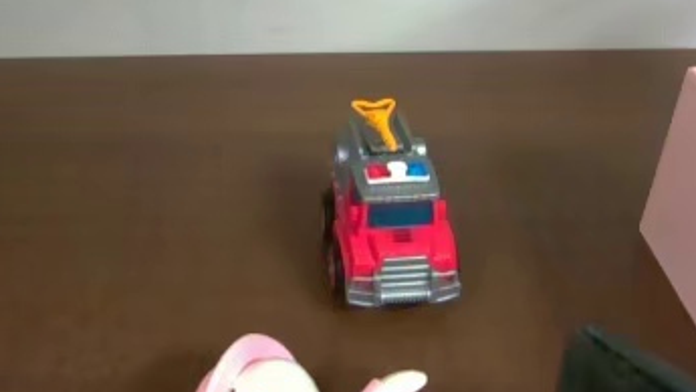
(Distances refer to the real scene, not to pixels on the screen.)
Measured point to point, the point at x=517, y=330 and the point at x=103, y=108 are 36.6 cm apart.
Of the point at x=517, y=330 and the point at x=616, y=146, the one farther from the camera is the point at x=616, y=146.
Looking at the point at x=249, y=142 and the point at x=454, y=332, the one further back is the point at x=249, y=142.
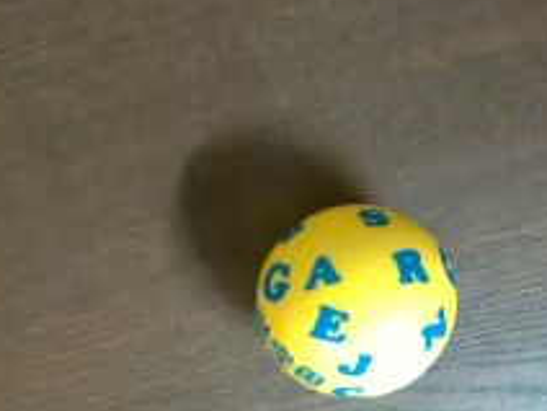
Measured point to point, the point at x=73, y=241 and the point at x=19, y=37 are 8.0 cm apart.
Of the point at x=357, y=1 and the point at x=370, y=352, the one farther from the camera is the point at x=357, y=1.
